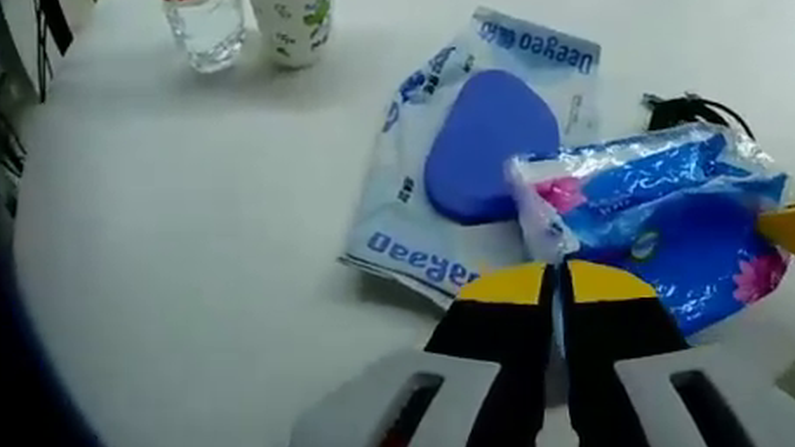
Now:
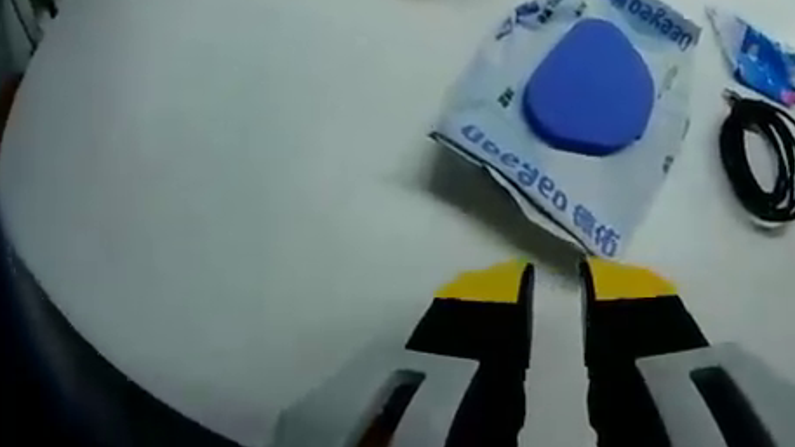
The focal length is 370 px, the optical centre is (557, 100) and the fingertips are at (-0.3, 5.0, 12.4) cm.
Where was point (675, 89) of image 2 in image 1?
[583, 118]
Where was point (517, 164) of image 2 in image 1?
[426, 261]
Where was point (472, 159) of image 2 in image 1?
[381, 272]
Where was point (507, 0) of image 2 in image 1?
[392, 80]
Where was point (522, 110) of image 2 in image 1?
[425, 196]
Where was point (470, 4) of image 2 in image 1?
[358, 93]
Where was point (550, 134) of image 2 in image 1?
[457, 213]
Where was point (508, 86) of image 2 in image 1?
[406, 176]
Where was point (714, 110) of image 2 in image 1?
[632, 122]
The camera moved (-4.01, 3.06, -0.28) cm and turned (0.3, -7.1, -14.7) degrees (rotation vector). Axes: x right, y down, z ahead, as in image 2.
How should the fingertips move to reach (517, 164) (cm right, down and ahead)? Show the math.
Match in image 1: (426, 261)
Lens distortion: too large to triangulate
Depth ≈ 15.7 cm
Right of the camera = (x - centre x) · depth / focal length = (517 - 557) · 15.7 / 370 = -1.7 cm
Down from the camera = (y - centre y) · depth / focal length = (164 - 100) · 15.7 / 370 = 2.7 cm
Offset = (right, down, depth) - fingertips = (-1.7, 2.7, 15.7) - (-0.3, 5.0, 12.4) = (-1.4, -2.3, 3.3) cm
Between the fingers? no
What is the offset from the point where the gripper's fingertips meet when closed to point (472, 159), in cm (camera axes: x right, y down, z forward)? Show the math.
Match in image 1: (381, 272)
Lens distortion: too large to triangulate
Depth ≈ 14.0 cm
Right of the camera = (x - centre x) · depth / focal length = (472 - 557) · 14.0 / 370 = -3.2 cm
Down from the camera = (y - centre y) · depth / focal length = (159 - 100) · 14.0 / 370 = 2.2 cm
Offset = (right, down, depth) - fingertips = (-3.2, 2.2, 14.0) - (-0.3, 5.0, 12.4) = (-2.9, -2.8, 1.6) cm
Between the fingers? no
